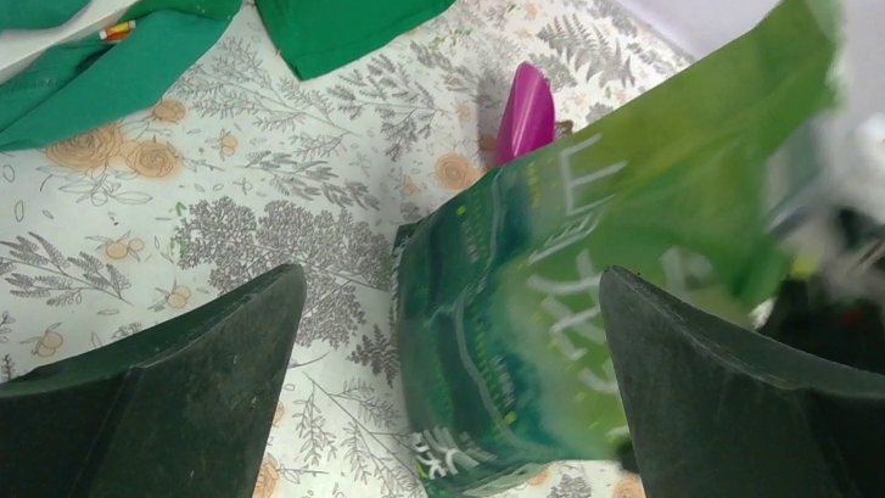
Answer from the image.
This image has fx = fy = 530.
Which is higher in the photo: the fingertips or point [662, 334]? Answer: The fingertips.
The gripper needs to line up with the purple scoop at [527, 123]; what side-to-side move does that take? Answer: Right 6.4 centimeters.
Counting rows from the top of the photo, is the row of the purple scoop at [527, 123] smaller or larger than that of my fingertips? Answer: Smaller.
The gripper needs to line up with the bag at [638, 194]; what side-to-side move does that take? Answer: Right 7.6 centimeters.
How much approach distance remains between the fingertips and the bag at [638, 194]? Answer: Approximately 6.3 centimeters.
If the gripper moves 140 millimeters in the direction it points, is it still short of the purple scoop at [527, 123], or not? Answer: Yes.
